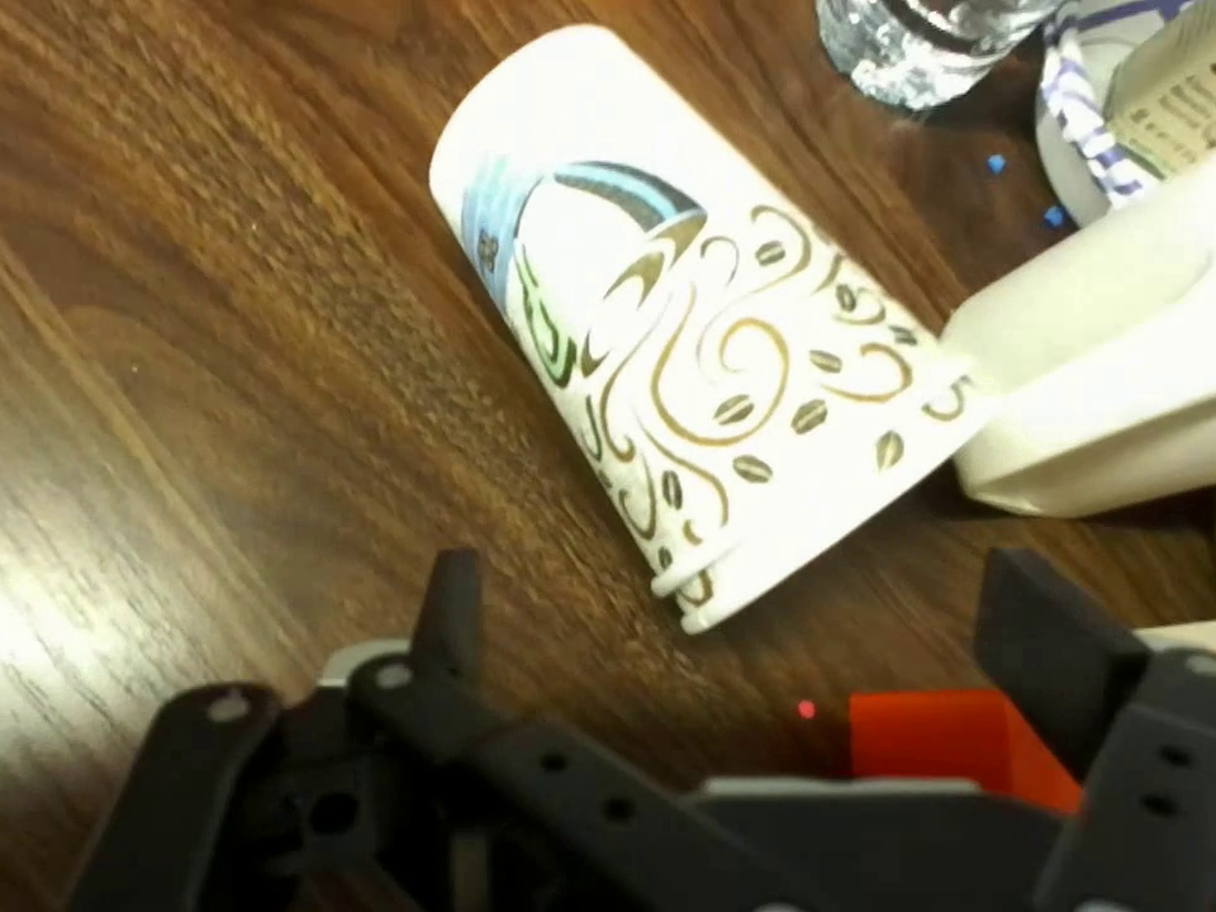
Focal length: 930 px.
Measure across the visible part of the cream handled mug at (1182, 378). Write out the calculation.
True size ≈ 7.4 cm
Opposite edges: (1139, 201), (1208, 484)
Apparent size = √((1208 - 1139)² + (484 - 201)²) = 291 px
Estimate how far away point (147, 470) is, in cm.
21.4
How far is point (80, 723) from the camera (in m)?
0.198
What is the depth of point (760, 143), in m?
0.287
